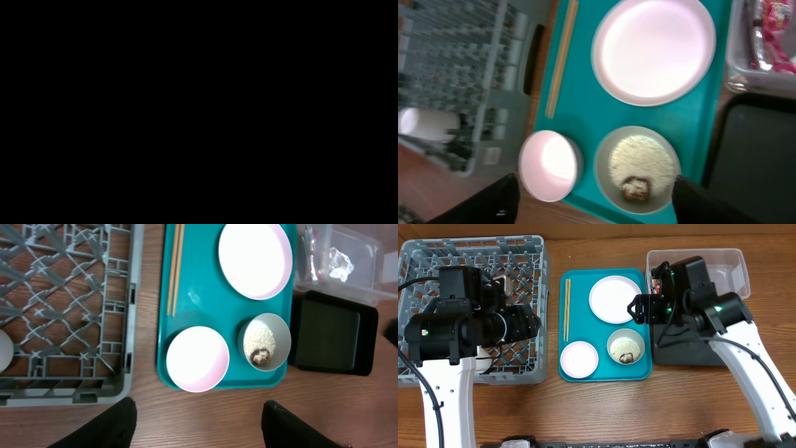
Straight-line range from the fingertips to the red wrapper at [774, 19]: 12.1 inches.
